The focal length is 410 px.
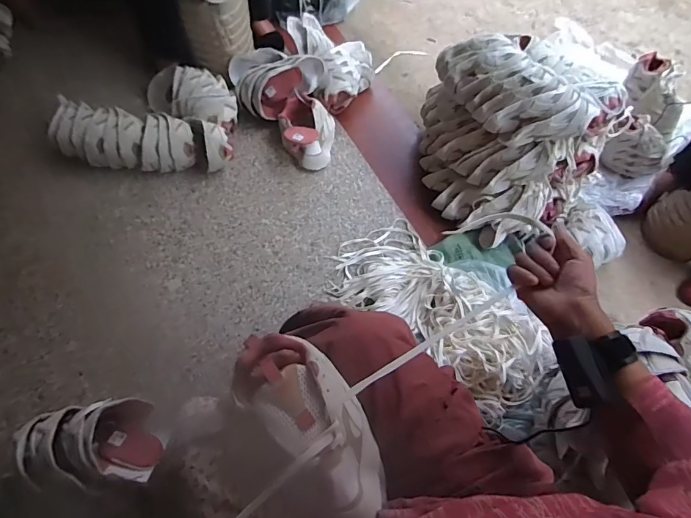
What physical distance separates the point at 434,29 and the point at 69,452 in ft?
5.898

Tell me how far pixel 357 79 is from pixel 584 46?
1.137 m

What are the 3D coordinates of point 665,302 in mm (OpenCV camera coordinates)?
(917, 124, 1164)

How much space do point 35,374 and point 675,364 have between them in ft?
4.102

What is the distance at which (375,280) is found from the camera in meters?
1.011

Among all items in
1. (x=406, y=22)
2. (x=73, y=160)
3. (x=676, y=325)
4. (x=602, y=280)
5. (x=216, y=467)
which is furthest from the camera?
(x=406, y=22)

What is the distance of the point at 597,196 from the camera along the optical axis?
1272 millimetres

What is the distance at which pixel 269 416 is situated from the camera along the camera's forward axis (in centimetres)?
44.1

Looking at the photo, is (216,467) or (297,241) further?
(297,241)

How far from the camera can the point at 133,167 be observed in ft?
3.816

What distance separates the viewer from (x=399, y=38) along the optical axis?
1.592 meters

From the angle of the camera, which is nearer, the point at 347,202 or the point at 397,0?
the point at 347,202

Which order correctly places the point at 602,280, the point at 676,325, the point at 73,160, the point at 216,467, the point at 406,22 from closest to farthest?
the point at 216,467
the point at 676,325
the point at 602,280
the point at 73,160
the point at 406,22

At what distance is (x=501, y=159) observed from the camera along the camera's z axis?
99.9cm

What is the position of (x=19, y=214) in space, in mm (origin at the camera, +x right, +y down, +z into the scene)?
(-882, -121, 1145)

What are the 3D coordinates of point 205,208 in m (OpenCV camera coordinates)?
(-0.386, -0.140, 1.158)

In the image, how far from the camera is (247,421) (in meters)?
0.451

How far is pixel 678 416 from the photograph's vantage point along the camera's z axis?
1.290 ft

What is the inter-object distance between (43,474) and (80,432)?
0.341ft

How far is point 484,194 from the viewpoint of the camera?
42.11 inches

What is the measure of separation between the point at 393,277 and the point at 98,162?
2.849 ft

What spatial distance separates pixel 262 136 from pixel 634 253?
114.6 cm

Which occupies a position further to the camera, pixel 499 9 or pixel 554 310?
pixel 499 9
